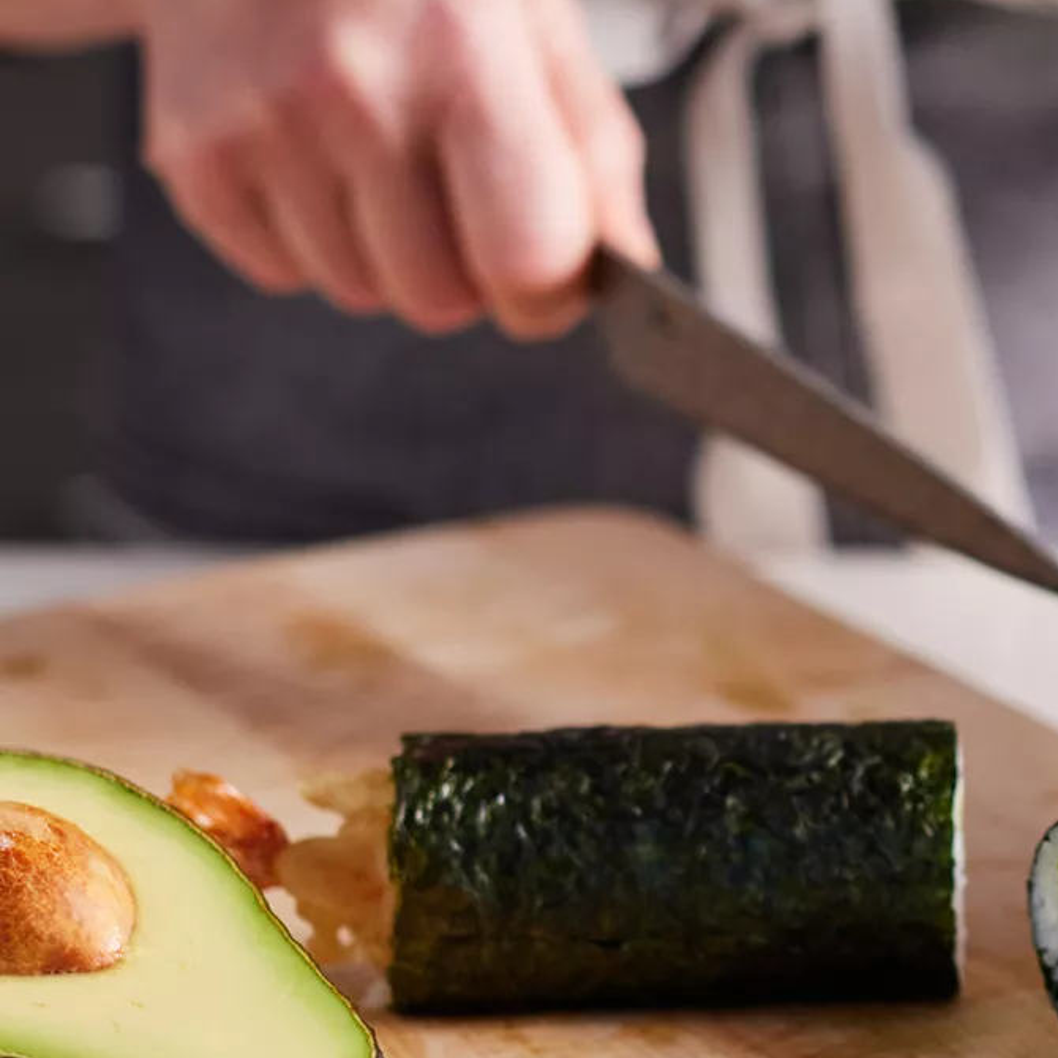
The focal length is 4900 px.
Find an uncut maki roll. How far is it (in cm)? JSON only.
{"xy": [630, 866], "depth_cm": 80.5}
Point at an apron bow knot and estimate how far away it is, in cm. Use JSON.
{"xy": [862, 152], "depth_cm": 108.2}
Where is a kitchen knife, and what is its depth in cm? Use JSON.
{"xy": [796, 422], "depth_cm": 92.0}
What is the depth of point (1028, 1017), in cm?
81.0
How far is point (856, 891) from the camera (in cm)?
80.6
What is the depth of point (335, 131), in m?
0.918
